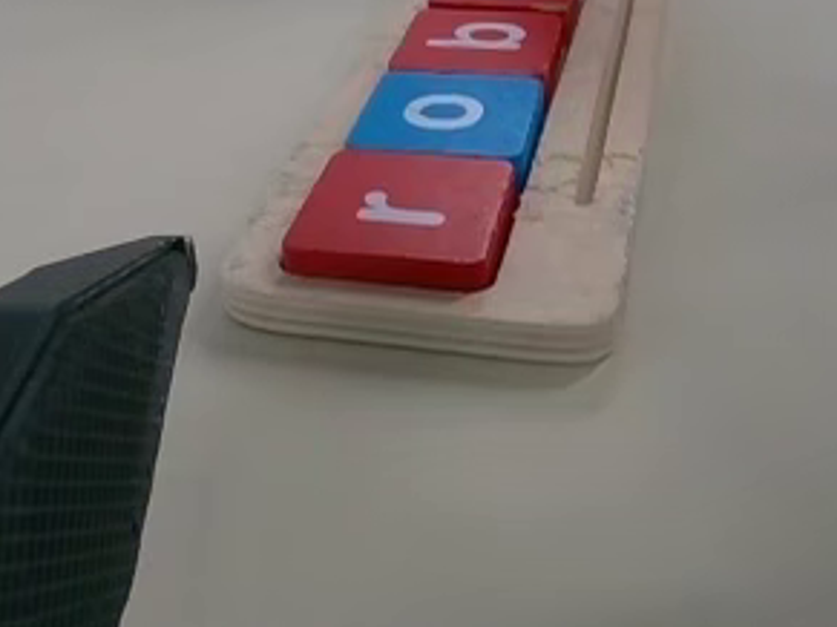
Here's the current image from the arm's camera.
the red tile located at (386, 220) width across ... 30 mm
